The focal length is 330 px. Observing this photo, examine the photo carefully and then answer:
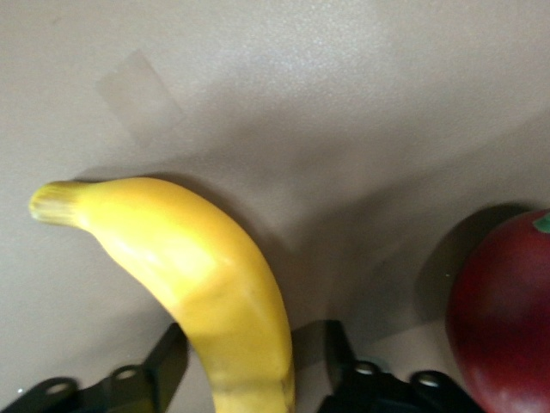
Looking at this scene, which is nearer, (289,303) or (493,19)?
(493,19)

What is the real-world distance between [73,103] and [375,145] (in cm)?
11.7

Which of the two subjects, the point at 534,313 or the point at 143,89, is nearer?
the point at 534,313

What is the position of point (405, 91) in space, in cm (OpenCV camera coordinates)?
(4.6, -4.3, 12.1)

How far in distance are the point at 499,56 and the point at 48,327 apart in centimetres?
22.3

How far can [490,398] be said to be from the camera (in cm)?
10.5

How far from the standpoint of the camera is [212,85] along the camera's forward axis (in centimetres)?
12.3

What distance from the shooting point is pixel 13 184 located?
0.138m

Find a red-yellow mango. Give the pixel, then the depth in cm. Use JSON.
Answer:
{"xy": [507, 317], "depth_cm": 9.9}

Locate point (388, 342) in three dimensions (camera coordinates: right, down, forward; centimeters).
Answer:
(5.1, 6.1, 15.3)

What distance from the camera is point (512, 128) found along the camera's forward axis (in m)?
0.123

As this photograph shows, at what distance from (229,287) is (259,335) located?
0.021m

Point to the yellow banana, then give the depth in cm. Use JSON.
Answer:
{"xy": [206, 267], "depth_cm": 11.5}

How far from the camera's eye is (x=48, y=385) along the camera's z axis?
0.101m

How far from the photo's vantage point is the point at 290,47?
0.387ft

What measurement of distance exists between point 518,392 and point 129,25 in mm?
174

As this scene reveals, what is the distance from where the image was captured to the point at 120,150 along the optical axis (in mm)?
132

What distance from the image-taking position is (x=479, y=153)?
126mm

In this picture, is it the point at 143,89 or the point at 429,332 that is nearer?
the point at 143,89
